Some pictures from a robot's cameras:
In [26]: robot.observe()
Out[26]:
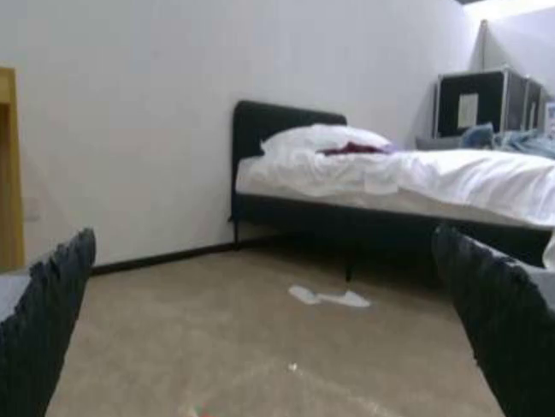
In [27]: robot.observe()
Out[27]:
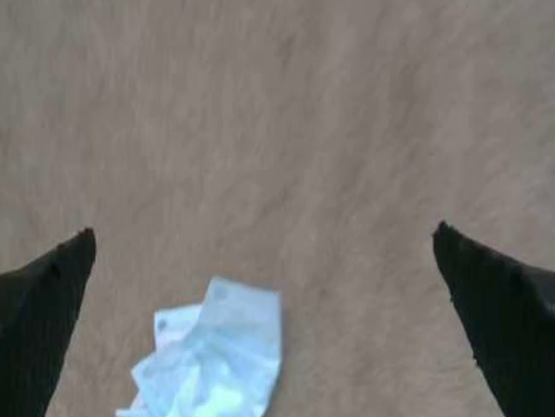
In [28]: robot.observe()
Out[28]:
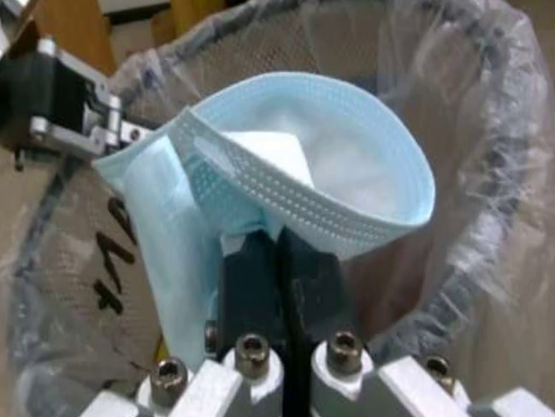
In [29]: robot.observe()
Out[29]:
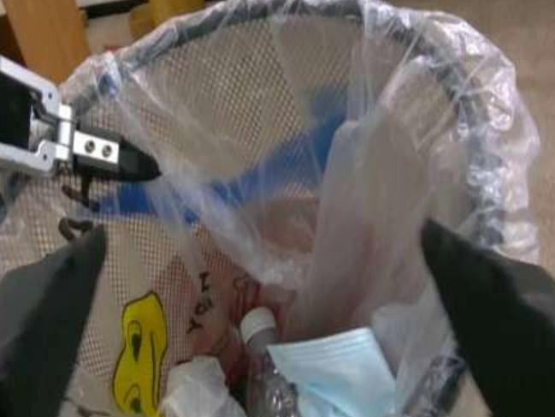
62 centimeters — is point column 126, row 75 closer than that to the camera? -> Yes.
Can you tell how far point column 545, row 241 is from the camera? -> 68 centimeters.
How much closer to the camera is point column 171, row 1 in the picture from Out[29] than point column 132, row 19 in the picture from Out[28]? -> 59 centimeters.
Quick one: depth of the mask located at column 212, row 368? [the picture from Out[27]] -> 29 centimeters.
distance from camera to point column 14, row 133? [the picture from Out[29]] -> 21 centimeters.
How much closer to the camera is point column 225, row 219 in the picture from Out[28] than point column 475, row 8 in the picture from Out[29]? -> 122 centimeters.
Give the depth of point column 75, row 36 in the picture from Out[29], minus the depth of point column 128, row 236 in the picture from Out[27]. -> 100 centimeters.
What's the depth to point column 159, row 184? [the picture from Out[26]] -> 262 centimeters.
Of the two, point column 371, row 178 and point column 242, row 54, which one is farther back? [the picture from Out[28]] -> Point column 242, row 54.
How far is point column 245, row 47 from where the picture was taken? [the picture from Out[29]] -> 27 centimeters.
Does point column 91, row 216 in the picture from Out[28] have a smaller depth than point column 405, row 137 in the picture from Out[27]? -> Yes.
